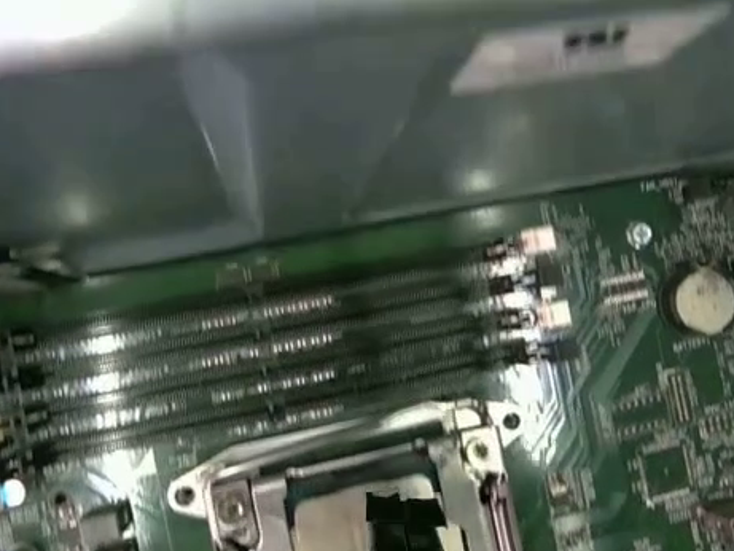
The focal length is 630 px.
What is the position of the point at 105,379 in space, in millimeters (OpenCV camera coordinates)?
(-71, 29, 171)

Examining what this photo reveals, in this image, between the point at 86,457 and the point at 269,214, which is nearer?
the point at 269,214

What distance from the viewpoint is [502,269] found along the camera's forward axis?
18.4cm

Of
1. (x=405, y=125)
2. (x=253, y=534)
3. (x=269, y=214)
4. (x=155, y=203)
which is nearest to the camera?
(x=405, y=125)

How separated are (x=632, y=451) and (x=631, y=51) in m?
0.146

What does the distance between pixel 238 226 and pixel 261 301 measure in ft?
0.079

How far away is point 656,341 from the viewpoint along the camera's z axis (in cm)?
19.5

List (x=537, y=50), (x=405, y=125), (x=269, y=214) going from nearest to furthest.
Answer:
(x=537, y=50)
(x=405, y=125)
(x=269, y=214)

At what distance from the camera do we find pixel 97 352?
6.74 inches

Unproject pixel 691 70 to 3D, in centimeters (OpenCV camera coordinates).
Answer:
(4.9, -3.1, 9.5)

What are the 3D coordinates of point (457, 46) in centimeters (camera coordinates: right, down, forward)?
(1.0, -2.5, 7.0)

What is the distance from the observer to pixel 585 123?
115 mm

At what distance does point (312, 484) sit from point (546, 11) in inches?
5.52

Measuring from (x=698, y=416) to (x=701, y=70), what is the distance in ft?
0.445

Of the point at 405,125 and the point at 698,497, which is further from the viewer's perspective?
the point at 698,497

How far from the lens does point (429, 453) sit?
17.6 cm

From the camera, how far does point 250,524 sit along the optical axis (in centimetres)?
17.0

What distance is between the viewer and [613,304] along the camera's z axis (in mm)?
194

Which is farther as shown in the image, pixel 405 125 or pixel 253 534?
pixel 253 534

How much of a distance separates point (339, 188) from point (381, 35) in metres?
0.069

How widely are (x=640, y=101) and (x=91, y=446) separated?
0.514 ft

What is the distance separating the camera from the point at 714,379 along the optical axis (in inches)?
7.76

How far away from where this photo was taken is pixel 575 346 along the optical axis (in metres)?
0.190
